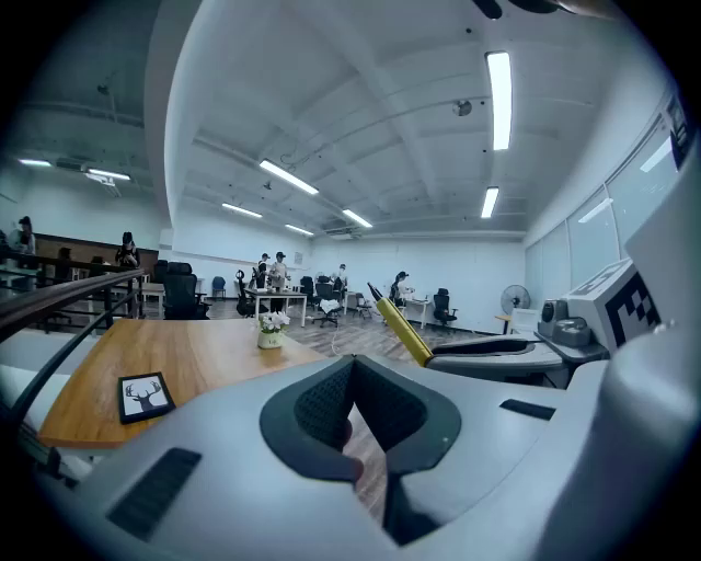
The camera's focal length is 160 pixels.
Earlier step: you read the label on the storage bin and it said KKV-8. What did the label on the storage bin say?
The label on the storage bin said KKV-8.
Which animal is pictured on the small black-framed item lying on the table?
Deer
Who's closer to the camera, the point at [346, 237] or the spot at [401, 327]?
spot at [401, 327]
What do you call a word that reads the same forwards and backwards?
It is called a palindrome.
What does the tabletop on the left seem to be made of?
It seems to be made of wood.
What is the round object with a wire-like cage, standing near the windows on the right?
It is an electric fan.
